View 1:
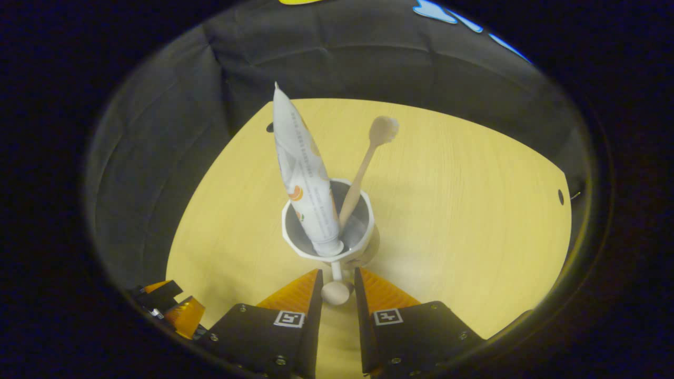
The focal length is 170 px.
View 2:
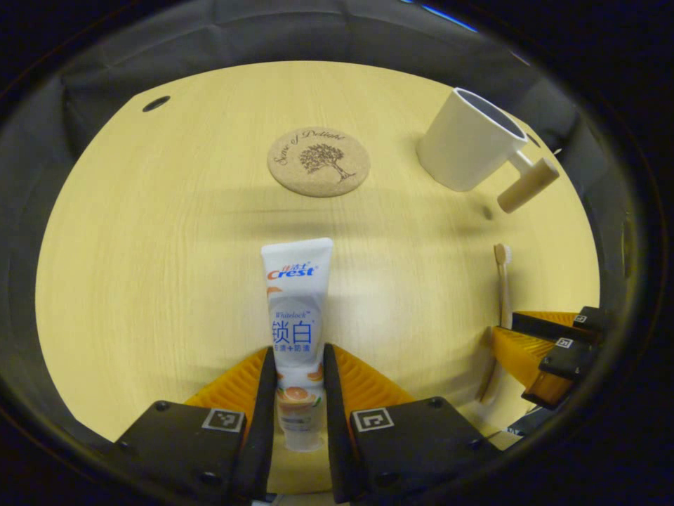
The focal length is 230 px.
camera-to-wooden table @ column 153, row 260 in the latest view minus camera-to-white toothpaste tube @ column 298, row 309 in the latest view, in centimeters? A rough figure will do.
I'd say 3 centimetres.
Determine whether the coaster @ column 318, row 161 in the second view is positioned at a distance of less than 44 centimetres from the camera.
yes
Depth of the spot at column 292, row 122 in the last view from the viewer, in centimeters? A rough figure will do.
It's about 22 centimetres away.
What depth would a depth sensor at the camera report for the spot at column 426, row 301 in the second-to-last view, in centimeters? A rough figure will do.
18 centimetres from the camera.
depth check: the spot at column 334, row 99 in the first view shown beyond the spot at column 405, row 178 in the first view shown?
yes
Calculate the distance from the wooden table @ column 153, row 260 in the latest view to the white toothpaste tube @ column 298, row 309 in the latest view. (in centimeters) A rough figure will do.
Around 15 centimetres, point to point.
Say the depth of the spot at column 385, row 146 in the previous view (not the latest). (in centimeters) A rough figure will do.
31 centimetres from the camera.
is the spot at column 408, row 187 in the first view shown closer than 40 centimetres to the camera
yes
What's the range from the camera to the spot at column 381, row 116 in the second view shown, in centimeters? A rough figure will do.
Roughly 25 centimetres from the viewpoint.
